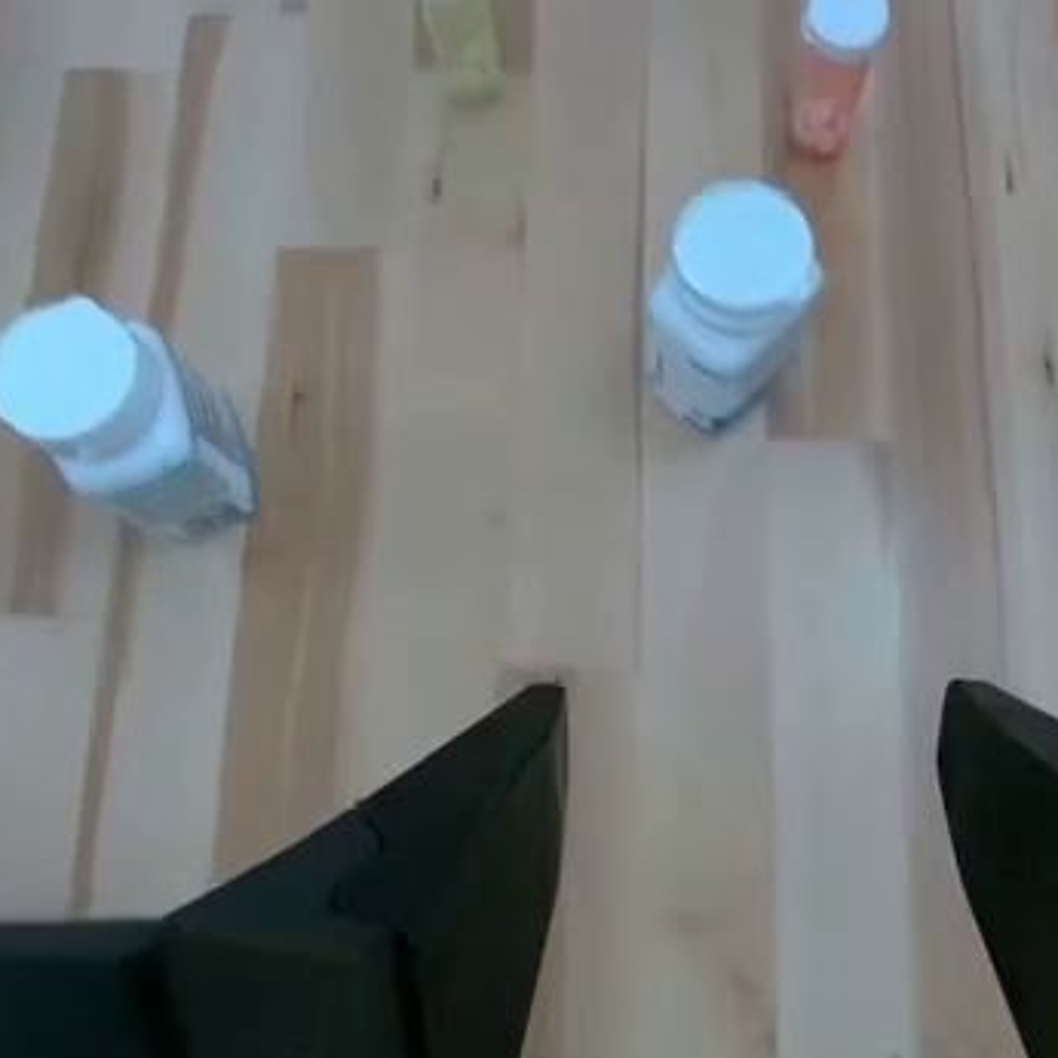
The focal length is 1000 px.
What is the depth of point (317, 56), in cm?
38.0
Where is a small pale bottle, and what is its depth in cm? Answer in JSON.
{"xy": [832, 78], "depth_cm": 33.1}
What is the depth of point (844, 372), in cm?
35.4
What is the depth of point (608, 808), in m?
0.317
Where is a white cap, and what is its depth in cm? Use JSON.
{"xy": [72, 369], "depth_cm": 26.1}
